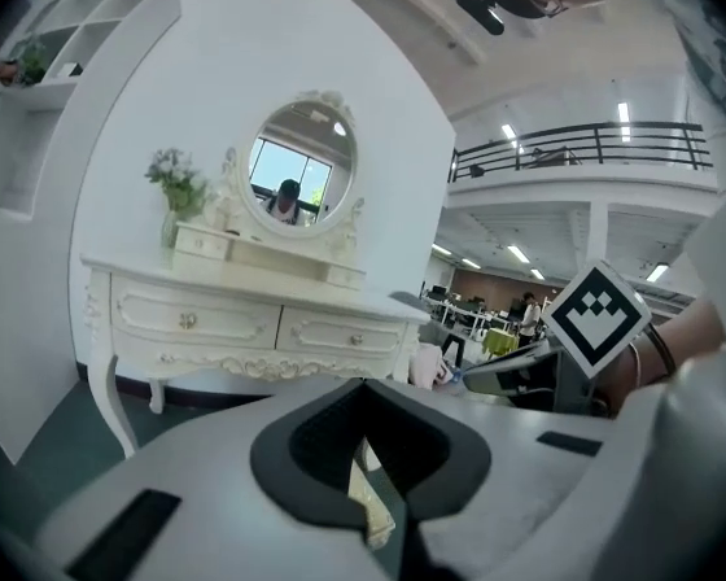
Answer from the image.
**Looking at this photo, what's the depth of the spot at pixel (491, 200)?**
roughly 260.6cm

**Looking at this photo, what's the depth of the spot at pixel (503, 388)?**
roughly 16.2cm

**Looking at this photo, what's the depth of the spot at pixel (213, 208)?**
roughly 59.4cm

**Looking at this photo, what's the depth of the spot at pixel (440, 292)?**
roughly 634.1cm

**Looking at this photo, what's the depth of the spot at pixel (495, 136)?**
roughly 336.0cm

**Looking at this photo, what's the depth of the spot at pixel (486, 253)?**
roughly 526.5cm

